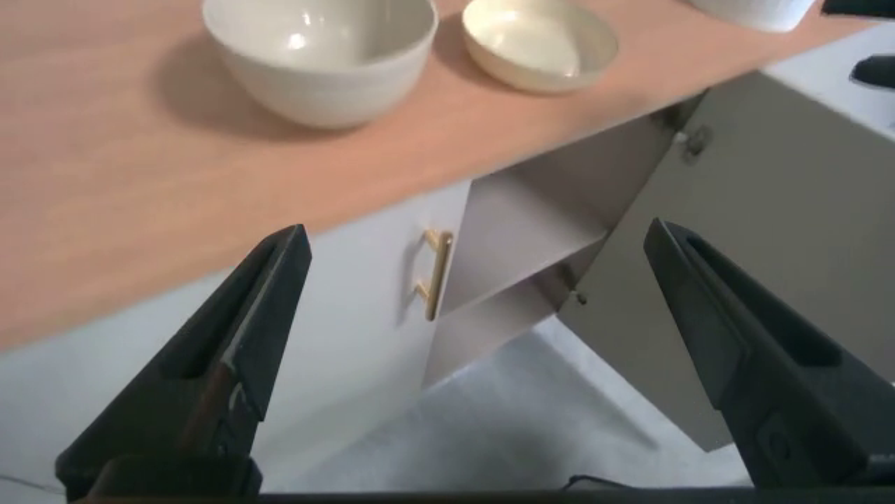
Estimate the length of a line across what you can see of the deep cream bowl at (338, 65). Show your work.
Real size ≈ 12.1 cm
Edge pixels: (225, 65), (425, 65)
Size in the image = 425 − 225 = 200 px
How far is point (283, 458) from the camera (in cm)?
68.0
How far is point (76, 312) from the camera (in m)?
0.23
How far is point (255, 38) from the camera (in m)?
0.33
